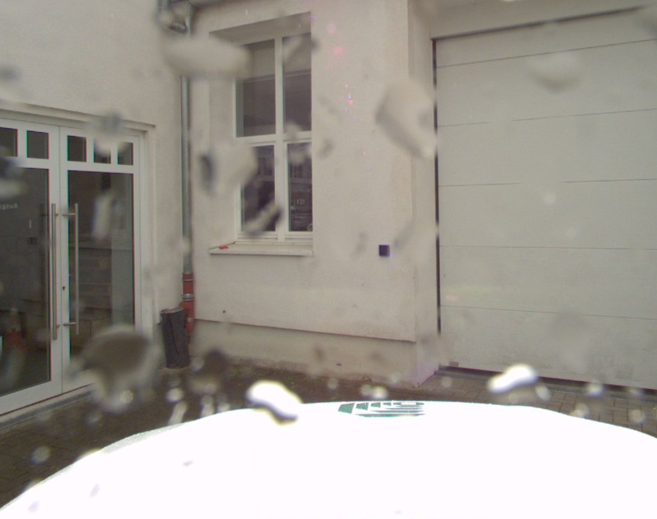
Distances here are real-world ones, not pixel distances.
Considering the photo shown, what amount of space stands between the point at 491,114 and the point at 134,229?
3913 millimetres

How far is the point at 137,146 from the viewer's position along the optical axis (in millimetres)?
5789

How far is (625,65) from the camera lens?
14.5 feet

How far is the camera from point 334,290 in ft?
17.5

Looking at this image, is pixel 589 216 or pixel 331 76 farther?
pixel 331 76

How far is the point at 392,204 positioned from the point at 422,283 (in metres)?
0.86

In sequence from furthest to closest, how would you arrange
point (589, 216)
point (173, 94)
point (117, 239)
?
point (117, 239) > point (173, 94) > point (589, 216)

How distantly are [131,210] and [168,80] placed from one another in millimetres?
1489

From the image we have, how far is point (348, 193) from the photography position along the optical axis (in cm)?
511

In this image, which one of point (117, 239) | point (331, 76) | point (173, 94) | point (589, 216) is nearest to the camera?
point (589, 216)

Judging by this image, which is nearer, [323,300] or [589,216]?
[589,216]

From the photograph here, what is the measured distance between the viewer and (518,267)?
5.05 m

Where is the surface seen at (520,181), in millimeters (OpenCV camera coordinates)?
(1892, -742, 4963)

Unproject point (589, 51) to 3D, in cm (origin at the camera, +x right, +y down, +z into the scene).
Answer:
(243, -190, 453)

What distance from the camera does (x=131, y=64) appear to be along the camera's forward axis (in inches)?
217

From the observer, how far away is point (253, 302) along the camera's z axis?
5.79m

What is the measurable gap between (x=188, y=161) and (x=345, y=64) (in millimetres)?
2159

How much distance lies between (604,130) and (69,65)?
497 cm

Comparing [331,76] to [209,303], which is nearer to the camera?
[331,76]

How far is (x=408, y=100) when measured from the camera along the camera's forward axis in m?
4.79

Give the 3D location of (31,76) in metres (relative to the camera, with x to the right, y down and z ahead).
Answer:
(-2.54, -1.56, 4.64)

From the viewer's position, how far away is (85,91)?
5.07 meters

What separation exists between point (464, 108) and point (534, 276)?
1797 mm
